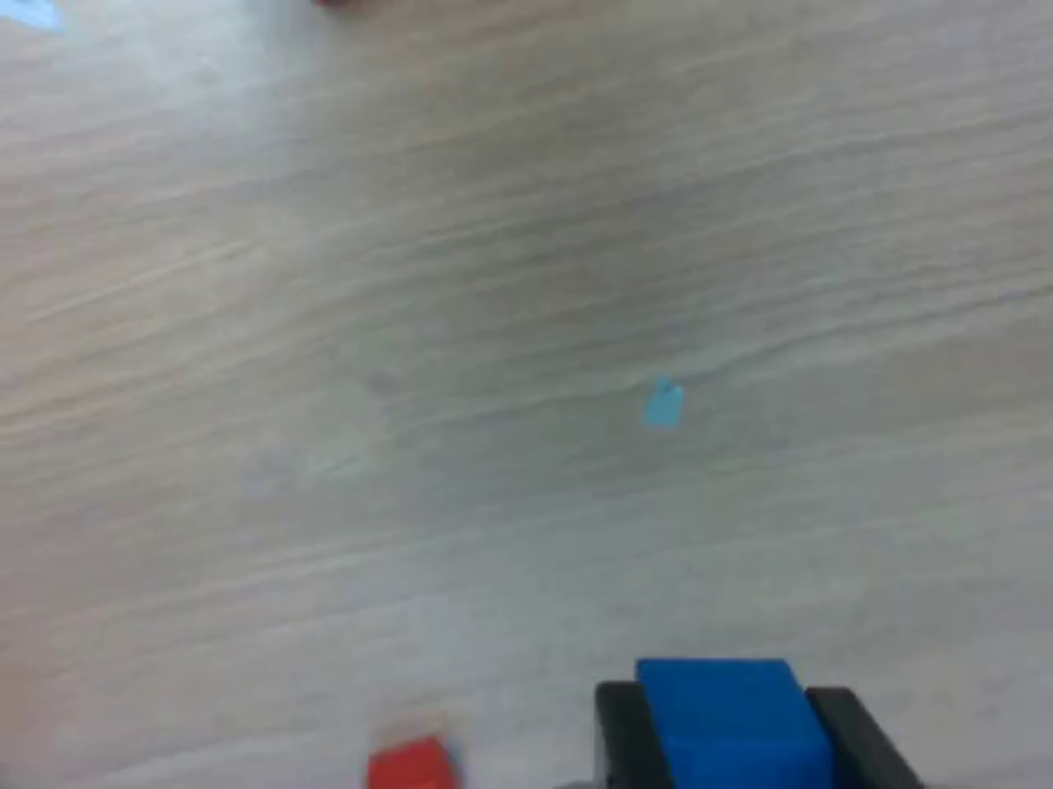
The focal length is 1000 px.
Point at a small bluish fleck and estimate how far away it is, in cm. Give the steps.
Pixel: (662, 401)
Endpoints: (656, 424), (676, 383)
Size in the image = sqrt((676 - 656)^2 + (424 - 383)^2) = 46 px
Physical size ≈ 1.4 cm
Depth = focal length * physical size / size in the image = 1000 * 1.4 / 46 = 30.4 cm
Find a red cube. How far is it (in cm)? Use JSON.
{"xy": [412, 765], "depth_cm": 33.8}
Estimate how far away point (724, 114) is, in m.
0.279
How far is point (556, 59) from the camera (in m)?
0.274
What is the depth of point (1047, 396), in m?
0.310
